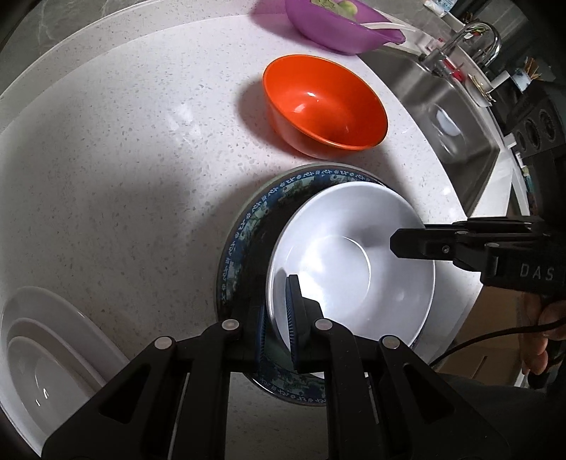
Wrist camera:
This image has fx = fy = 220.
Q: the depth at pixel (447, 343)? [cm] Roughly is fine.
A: 17
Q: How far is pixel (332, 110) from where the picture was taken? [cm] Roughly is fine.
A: 19
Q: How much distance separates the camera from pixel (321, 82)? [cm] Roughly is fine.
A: 18
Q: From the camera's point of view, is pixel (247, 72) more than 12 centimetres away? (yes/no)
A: Yes.
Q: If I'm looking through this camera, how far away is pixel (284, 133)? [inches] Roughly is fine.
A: 6
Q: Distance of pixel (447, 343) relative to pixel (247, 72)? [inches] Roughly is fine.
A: 15
